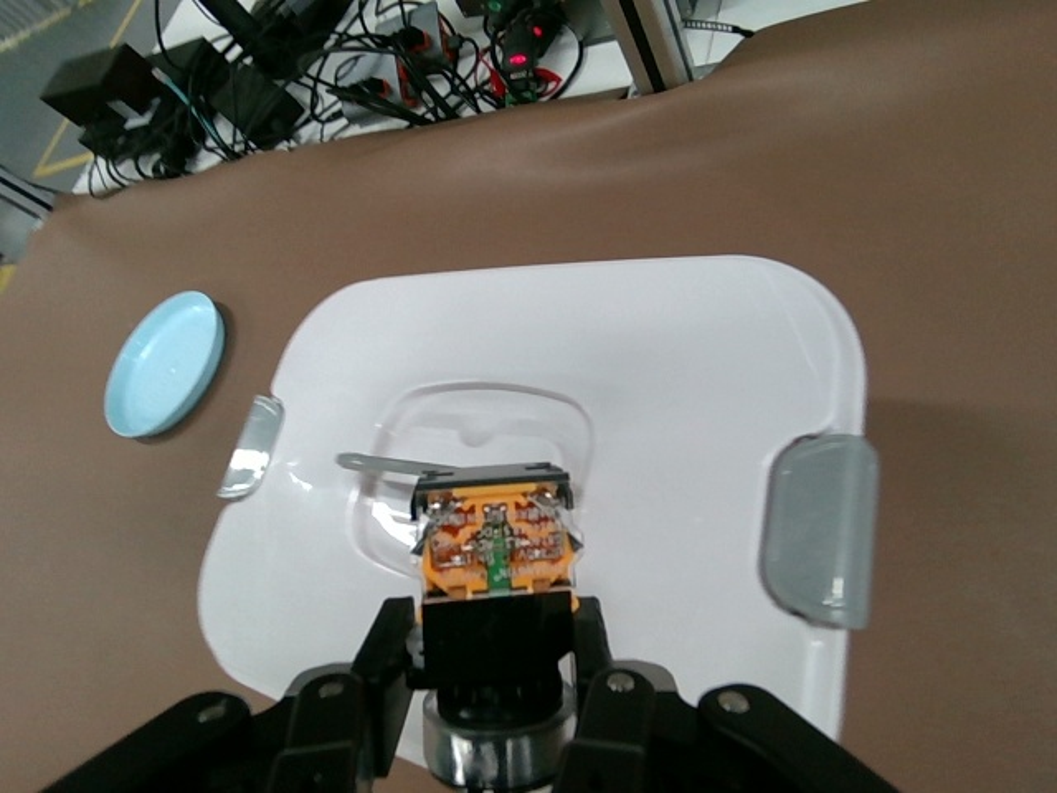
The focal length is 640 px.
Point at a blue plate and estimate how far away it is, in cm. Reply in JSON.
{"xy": [162, 370], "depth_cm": 73.5}
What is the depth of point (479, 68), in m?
0.686
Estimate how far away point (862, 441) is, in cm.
22.6
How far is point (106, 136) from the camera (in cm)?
106.2
